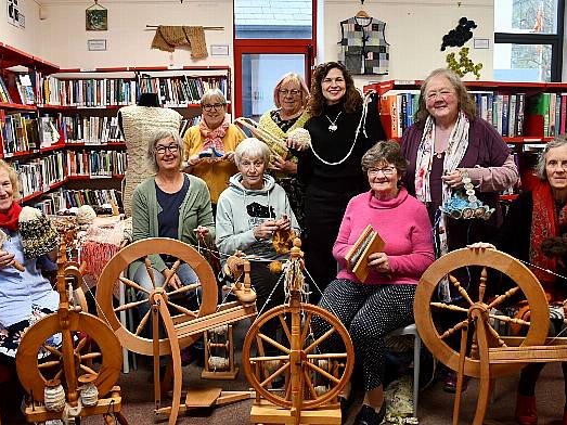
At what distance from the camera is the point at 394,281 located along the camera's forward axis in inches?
101

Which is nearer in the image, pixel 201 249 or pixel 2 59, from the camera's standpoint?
pixel 201 249

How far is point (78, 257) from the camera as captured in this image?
126 inches

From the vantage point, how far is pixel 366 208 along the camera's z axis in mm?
2657

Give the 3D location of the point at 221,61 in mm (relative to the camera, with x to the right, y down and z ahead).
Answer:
(-650, -1588, 6100)

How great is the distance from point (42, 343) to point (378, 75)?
190 inches

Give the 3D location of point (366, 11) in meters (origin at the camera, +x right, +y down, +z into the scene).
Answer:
(0.84, -2.03, 5.89)

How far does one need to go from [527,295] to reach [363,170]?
0.91 metres

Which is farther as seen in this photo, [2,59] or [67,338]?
[2,59]

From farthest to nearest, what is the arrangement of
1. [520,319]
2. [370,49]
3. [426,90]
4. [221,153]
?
[370,49] → [221,153] → [426,90] → [520,319]

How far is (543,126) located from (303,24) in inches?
133

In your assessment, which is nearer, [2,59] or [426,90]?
[426,90]

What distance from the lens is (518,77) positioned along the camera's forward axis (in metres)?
6.46

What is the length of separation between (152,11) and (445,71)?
4.12 meters

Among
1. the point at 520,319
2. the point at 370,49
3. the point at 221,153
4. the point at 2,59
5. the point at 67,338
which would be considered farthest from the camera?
the point at 370,49

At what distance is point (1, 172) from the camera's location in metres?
2.53

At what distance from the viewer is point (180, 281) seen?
2848mm

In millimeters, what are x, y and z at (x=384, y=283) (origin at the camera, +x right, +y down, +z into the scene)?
(446, 315, 2584)

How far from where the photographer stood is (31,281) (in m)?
2.59

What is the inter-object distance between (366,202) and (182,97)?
3.71m

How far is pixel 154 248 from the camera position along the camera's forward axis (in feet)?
8.09

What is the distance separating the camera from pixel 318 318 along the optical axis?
2.49 m

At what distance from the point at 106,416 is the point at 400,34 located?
5078mm
